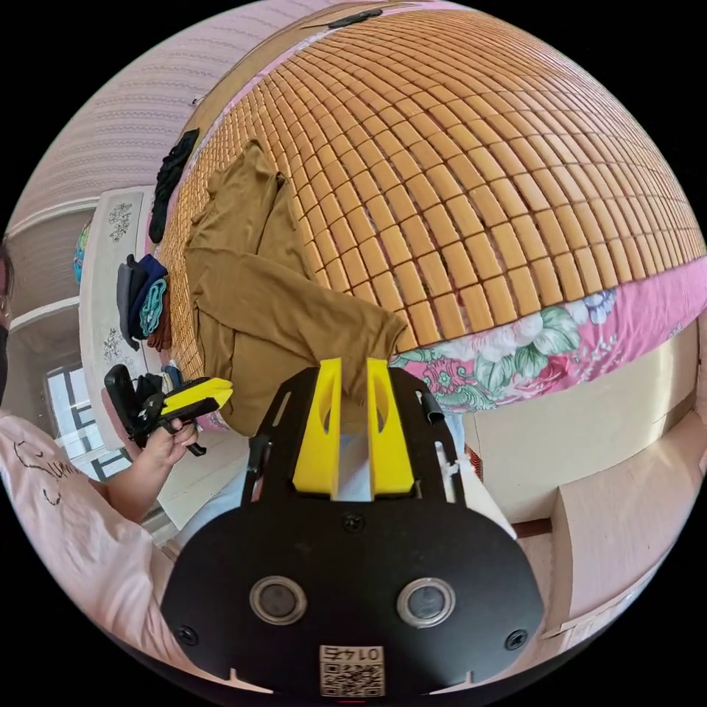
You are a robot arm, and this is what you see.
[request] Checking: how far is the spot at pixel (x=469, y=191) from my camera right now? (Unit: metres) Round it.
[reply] 0.12 m
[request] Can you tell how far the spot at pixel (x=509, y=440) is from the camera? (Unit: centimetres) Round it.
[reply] 58 cm
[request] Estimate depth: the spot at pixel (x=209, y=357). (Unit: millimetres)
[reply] 388 mm
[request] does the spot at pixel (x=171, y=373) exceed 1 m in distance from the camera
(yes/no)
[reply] No
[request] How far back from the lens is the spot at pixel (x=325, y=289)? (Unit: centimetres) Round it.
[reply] 21 cm
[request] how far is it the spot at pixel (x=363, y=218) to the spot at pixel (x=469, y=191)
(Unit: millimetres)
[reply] 99 mm
